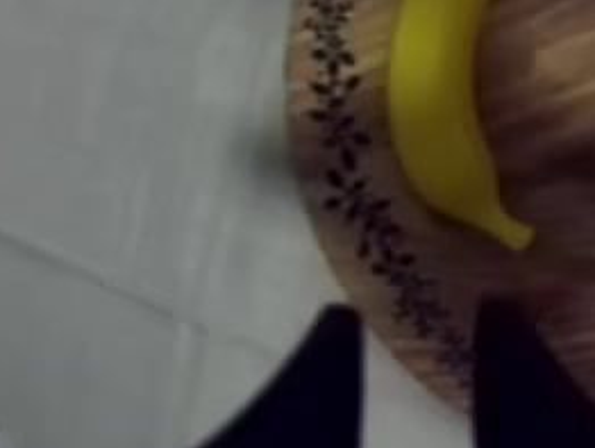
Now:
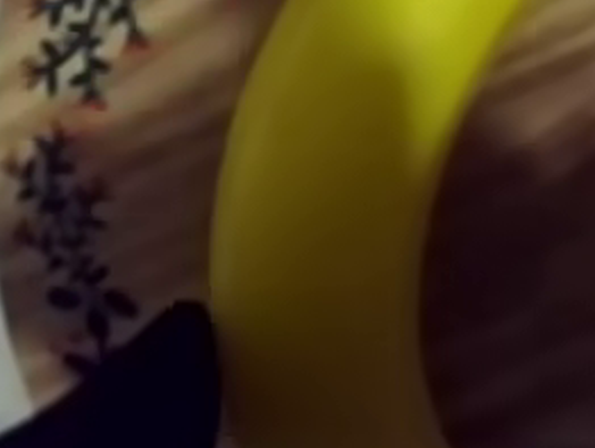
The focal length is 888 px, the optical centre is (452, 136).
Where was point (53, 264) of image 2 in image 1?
[319, 40]
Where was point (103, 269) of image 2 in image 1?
[343, 43]
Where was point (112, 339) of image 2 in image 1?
[338, 78]
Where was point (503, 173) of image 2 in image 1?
[522, 15]
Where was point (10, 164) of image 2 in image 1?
out of view
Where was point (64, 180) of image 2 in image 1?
[334, 2]
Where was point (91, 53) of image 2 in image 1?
out of view
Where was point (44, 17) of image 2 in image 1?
out of view
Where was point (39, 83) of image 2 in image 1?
out of view
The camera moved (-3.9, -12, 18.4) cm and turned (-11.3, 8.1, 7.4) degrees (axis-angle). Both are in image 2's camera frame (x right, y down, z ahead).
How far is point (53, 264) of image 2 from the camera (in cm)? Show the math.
Same point in image 1: (319, 40)
Lens distortion: too large to triangulate
Depth ≈ 14.9 cm
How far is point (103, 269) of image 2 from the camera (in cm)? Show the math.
Same point in image 1: (343, 43)
Lens distortion: too large to triangulate
Depth ≈ 14.8 cm
